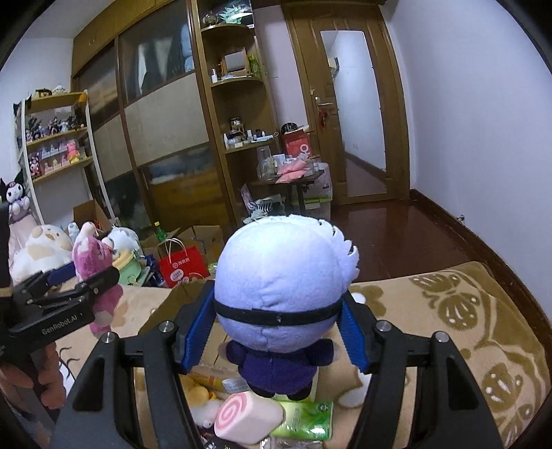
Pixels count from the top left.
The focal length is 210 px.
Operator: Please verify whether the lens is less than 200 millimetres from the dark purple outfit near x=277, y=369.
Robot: yep
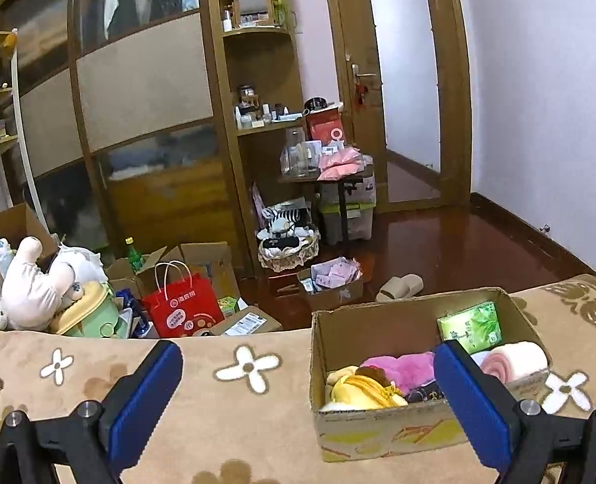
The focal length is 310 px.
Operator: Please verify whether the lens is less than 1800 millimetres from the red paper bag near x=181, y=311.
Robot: yep
